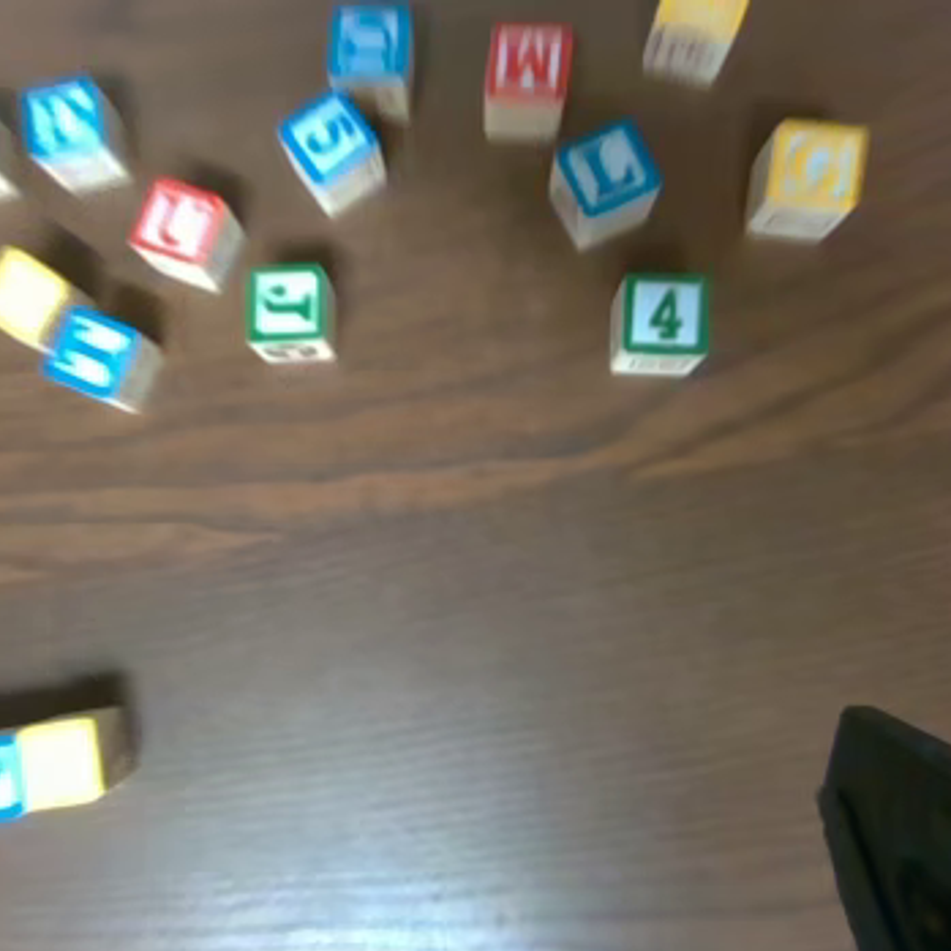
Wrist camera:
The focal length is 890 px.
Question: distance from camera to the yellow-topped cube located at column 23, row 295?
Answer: approx. 35.5 cm

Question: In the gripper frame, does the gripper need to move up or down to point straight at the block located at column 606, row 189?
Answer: up

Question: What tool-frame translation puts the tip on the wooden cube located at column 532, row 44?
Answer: right by 6.7 cm, up by 8.5 cm, forward by 30.3 cm

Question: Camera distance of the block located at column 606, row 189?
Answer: approx. 32.6 cm

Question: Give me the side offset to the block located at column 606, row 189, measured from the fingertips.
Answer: right by 9.2 cm

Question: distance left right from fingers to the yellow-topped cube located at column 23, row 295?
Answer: left by 13.4 cm

